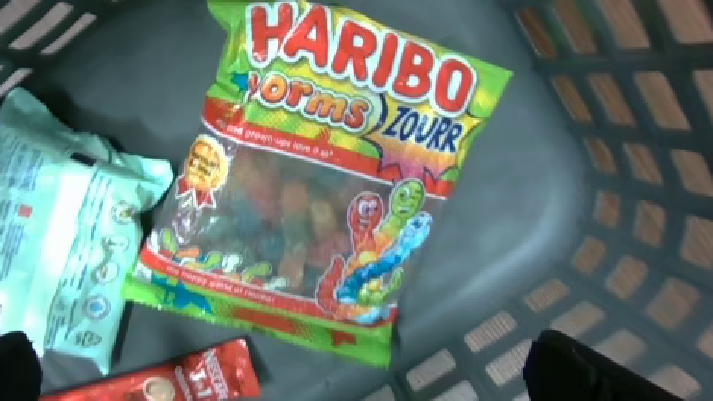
**Question:** my fingertips and the red packet located at (x=204, y=378), less than 0.3 metres apart? (yes/no)
**Answer:** yes

**Question:** Say whether the pale mint packet located at (x=69, y=190) is left of the gripper. (yes/no)
**Answer:** yes

**Question:** fingertips to the pale mint packet located at (x=69, y=190), forward component along the gripper's axis only?
**Answer:** approx. 0.119 metres

